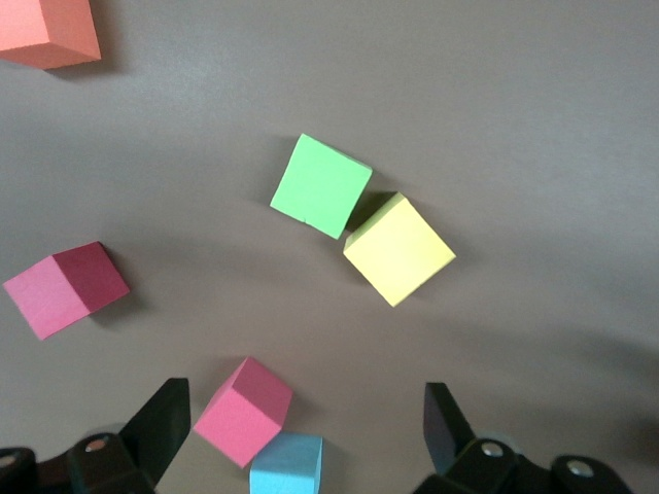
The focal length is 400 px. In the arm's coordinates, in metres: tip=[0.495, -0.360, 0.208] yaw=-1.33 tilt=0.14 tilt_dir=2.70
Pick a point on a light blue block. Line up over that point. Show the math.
Light blue block: at (286, 467)
Spot straight below the gripper: (342, 271)
Error right in the image: about -0.053 m
Error up in the image: about -0.181 m
Image right, in the arm's axes = (cos(yaw), sin(yaw)) = (cos(-1.33), sin(-1.33)) = (0.238, -0.971)
Image up, in the arm's axes = (-sin(yaw), cos(yaw)) = (0.971, 0.238)
Move = error right * image right + error up * image up = -0.053 * (0.238, -0.971) + (-0.181) * (0.971, 0.238) = (-0.188, 0.008) m
Goal = tip + move = (0.495, -0.360) + (-0.188, 0.008) = (0.307, -0.352) m
Distance to move = sqrt((-0.188)^2 + 0.008^2) = 0.188 m
Lined up already (within 0.02 m)? 0.188 >= 0.02, so no
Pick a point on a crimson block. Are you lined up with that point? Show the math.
Crimson block: at (245, 412)
Spot straight below the gripper: (342, 271)
Error right in the image: about -0.084 m
Error up in the image: about -0.115 m
Image right, in the arm's axes = (cos(yaw), sin(yaw)) = (cos(-1.33), sin(-1.33)) = (0.238, -0.971)
Image up, in the arm's axes = (-sin(yaw), cos(yaw)) = (0.971, 0.238)
Move = error right * image right + error up * image up = -0.084 * (0.238, -0.971) + (-0.115) * (0.971, 0.238) = (-0.132, 0.054) m
Goal = tip + move = (0.495, -0.360) + (-0.132, 0.054) = (0.363, -0.306) m
Distance to move = sqrt((-0.132)^2 + 0.054^2) = 0.143 m
Lined up (within 0.02 m)? 0.143 >= 0.02, so no
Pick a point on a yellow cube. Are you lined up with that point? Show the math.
Yellow cube: at (394, 249)
Spot straight below the gripper: (342, 271)
Error right in the image: about 0.044 m
Error up in the image: about 0.033 m
Image right, in the arm's axes = (cos(yaw), sin(yaw)) = (cos(-1.33), sin(-1.33)) = (0.238, -0.971)
Image up, in the arm's axes = (-sin(yaw), cos(yaw)) = (0.971, 0.238)
Move = error right * image right + error up * image up = 0.044 * (0.238, -0.971) + 0.033 * (0.971, 0.238) = (0.043, -0.035) m
Goal = tip + move = (0.495, -0.360) + (0.043, -0.035) = (0.538, -0.395) m
Distance to move = sqrt(0.043^2 + (-0.035)^2) = 0.055 m
Lined up (within 0.02 m)? 0.055 >= 0.02, so no
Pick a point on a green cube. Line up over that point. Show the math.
Green cube: at (323, 182)
Spot straight below the gripper: (342, 271)
Error right in the image: about -0.009 m
Error up in the image: about 0.085 m
Image right, in the arm's axes = (cos(yaw), sin(yaw)) = (cos(-1.33), sin(-1.33)) = (0.238, -0.971)
Image up, in the arm's axes = (-sin(yaw), cos(yaw)) = (0.971, 0.238)
Move = error right * image right + error up * image up = -0.009 * (0.238, -0.971) + 0.085 * (0.971, 0.238) = (0.080, 0.029) m
Goal = tip + move = (0.495, -0.360) + (0.080, 0.029) = (0.575, -0.331) m
Distance to move = sqrt(0.080^2 + 0.029^2) = 0.085 m
Lined up already (within 0.02 m)? 0.085 >= 0.02, so no
